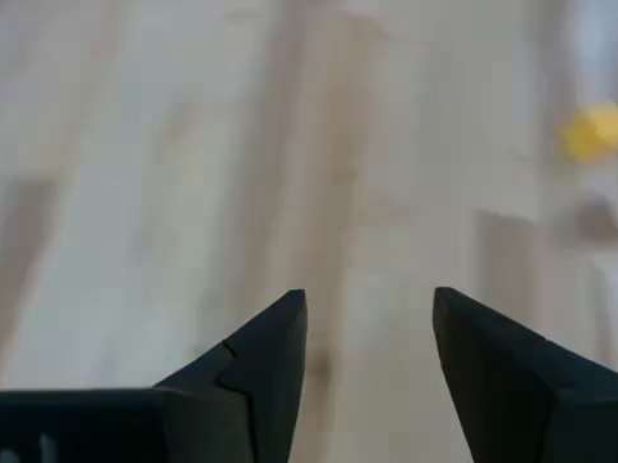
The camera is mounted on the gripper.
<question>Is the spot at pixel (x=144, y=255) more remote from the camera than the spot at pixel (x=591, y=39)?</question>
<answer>No</answer>
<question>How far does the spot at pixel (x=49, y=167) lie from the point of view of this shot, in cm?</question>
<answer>25.8 centimetres</answer>
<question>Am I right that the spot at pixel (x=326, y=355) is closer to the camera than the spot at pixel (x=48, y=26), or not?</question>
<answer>Yes</answer>
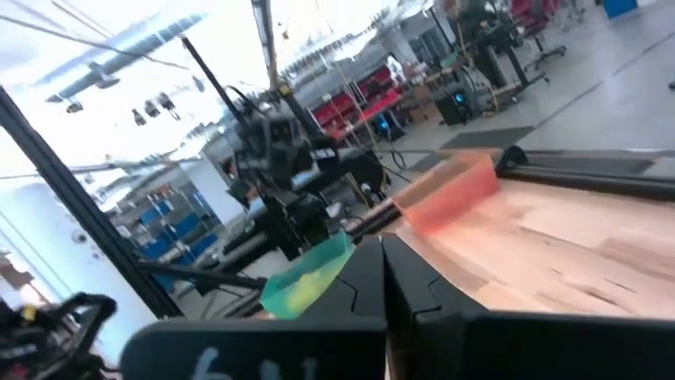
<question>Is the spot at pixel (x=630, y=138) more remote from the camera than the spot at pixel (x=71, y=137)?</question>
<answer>No</answer>
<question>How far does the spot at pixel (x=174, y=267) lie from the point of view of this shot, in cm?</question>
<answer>73.7 centimetres</answer>
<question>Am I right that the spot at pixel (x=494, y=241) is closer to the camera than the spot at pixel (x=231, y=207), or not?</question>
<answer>Yes</answer>
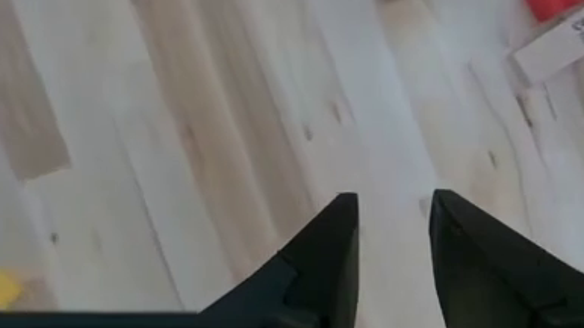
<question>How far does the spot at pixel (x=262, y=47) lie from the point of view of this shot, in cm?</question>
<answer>37.7 centimetres</answer>
